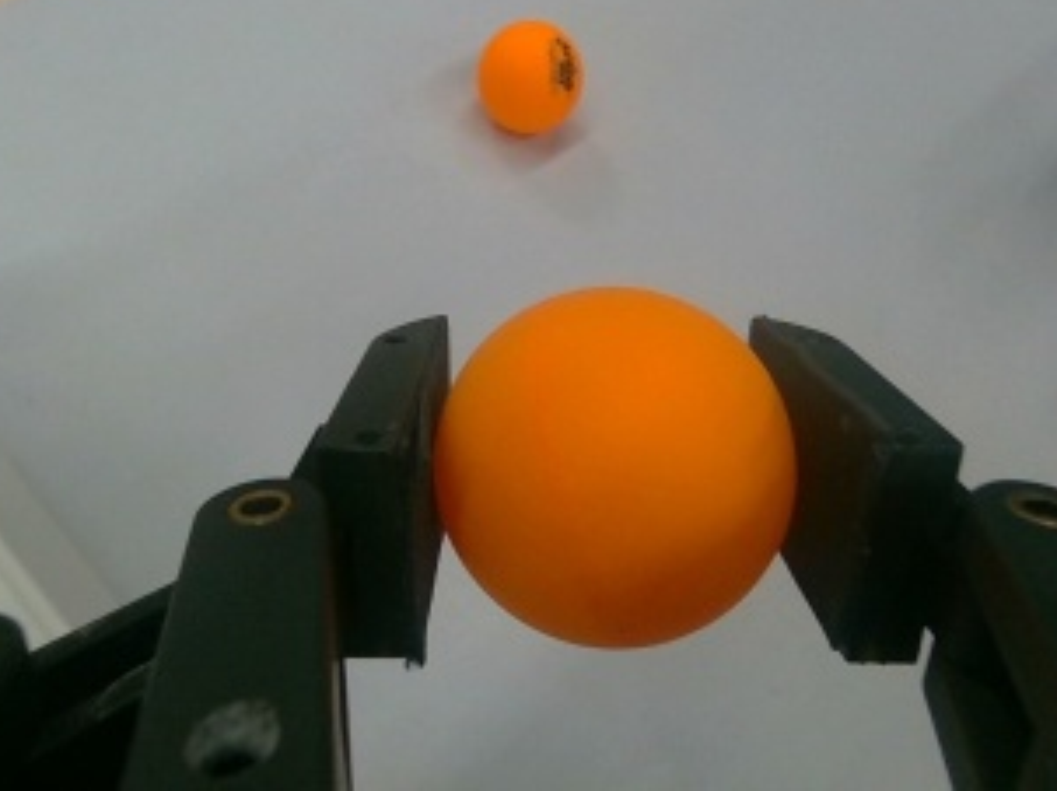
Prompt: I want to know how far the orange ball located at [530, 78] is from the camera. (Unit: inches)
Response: 10.7 in.

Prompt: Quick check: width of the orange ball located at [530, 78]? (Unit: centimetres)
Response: 3.9 cm.

